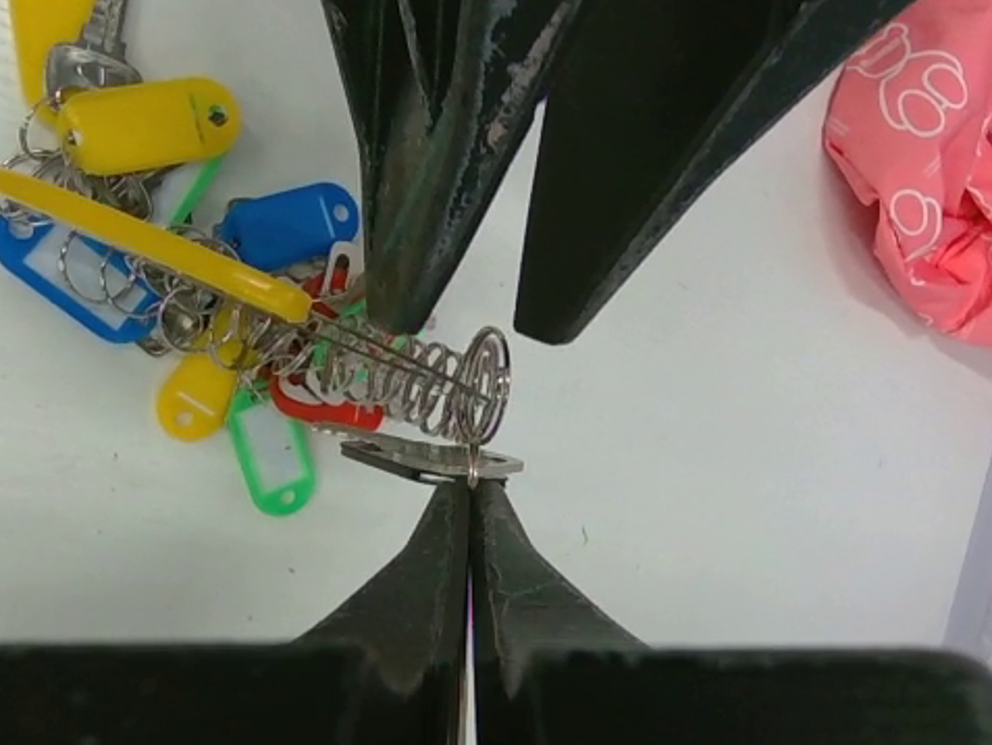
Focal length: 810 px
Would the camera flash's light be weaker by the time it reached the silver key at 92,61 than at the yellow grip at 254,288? Yes
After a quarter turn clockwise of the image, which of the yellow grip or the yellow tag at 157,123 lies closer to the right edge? The yellow tag
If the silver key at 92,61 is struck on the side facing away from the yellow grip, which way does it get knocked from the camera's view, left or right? Right
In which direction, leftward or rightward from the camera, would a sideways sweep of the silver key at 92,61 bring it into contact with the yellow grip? Rightward
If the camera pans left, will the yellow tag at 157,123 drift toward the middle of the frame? Yes
